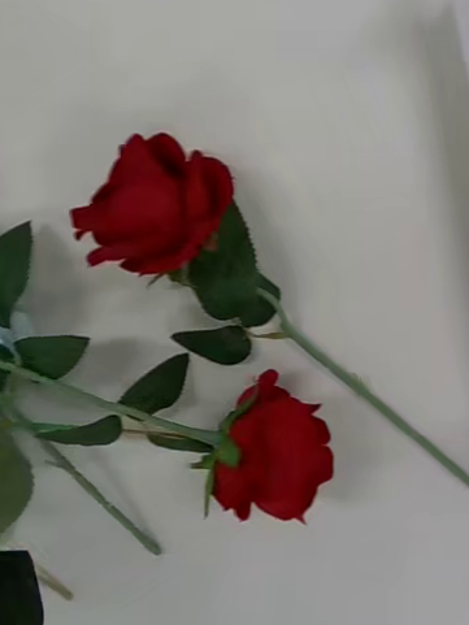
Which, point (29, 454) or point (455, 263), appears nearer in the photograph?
point (455, 263)

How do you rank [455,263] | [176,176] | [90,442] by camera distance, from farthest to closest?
[90,442] → [455,263] → [176,176]

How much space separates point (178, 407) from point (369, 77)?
244 mm

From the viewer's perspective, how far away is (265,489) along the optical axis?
11.69 inches

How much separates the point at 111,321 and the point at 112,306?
0.011 meters

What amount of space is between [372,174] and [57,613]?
425 mm

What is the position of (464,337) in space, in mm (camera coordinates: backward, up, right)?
(-316, -16, 144)

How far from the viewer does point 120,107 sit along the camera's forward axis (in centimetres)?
31.9

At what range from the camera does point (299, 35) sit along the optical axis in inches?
11.47

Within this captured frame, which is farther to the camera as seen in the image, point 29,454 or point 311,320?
point 29,454

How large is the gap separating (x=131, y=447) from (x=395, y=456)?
0.614 feet

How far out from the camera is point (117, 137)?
1.061 ft

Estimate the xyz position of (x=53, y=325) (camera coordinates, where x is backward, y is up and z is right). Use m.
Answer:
(-0.363, -0.009, -0.127)

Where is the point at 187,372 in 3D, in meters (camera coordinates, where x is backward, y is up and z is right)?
(-0.354, -0.041, -0.032)

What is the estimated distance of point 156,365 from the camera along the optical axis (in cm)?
35.7

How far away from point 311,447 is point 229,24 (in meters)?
0.252

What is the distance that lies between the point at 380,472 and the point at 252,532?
0.345 feet

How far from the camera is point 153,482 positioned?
0.380 meters

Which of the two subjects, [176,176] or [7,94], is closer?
[176,176]

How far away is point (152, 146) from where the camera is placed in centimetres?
26.4

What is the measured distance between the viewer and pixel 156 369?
32.9 cm

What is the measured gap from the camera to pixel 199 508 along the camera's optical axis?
1.243ft

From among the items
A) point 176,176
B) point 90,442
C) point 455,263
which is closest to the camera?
point 176,176
